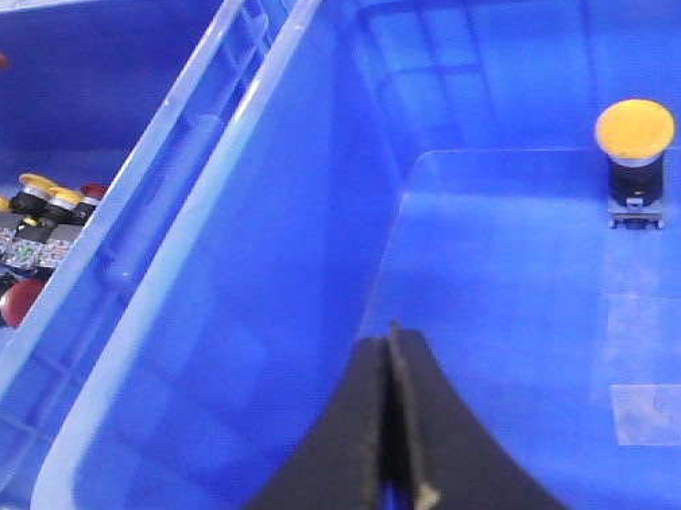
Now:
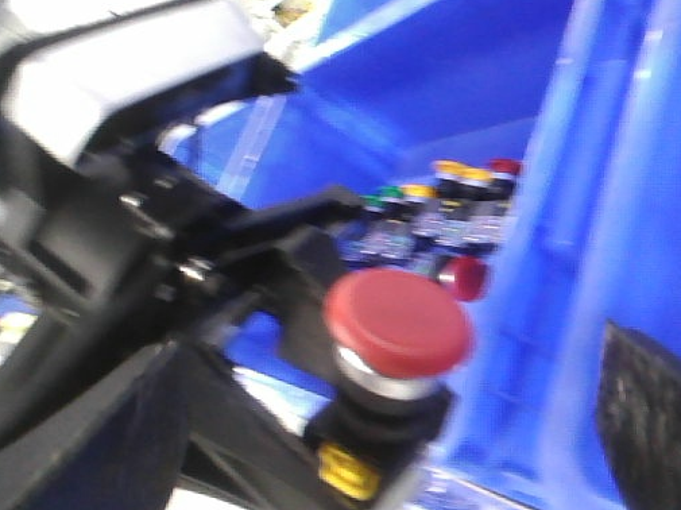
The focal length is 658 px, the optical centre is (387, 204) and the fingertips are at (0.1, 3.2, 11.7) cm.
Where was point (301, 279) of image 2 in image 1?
out of view
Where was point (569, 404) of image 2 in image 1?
[82, 434]
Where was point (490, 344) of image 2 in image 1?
[14, 371]
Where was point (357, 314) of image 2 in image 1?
out of view
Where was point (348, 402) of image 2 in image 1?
out of view
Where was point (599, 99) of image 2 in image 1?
[190, 146]
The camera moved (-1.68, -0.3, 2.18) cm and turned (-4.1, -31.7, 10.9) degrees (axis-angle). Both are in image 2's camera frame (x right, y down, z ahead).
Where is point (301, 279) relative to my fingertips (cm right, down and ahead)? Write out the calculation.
In image 1: out of view, so can't triangulate
Depth ~ 20.7 cm
Right of the camera = (x - centre x) * depth / focal length = (301 - 387) * 20.7 / 658 = -2.7 cm
Down from the camera = (y - centre y) * depth / focal length = (279 - 204) * 20.7 / 658 = 2.4 cm
From the fingertips = (right, down, depth) - fingertips = (-2.7, 2.4, 20.7) - (0.1, 3.2, 11.7) = (-2.8, -0.8, 9.0) cm
Between the fingers? no
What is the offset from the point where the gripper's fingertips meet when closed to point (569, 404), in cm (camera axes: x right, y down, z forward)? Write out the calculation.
In image 1: (82, 434)
Lens distortion: small
Corrected for the turn = (82, 434) rotated by (4.1, 31.7, -10.9) degrees = (506, 382)
Disparity in x = 506 - 569 = -63 px
Pixels from centre = 506 - 387 = 119 px
Depth = (focal length * move right - pixels from centre * move ahead) / disparity = (658 * (-1.68) - 119 * 2.18) / (-63) = (-1105.44 - 259.42) / (-63) = -1364.86 / (-63) = 21.7 cm
Right of the camera = (x - centre x) * depth / focal length = (569 - 387) * 21.7 / 658 = 6.0 cm
Down from the camera = (y - centre y) * depth / focal length = (404 - 204) * 21.7 / 658 = 6.6 cm
From the fingertips = (right, down, depth) - fingertips = (6.0, 6.6, 21.7) - (0.1, 3.2, 11.7) = (5.9, 3.4, 10.0) cm
Between the fingers? no
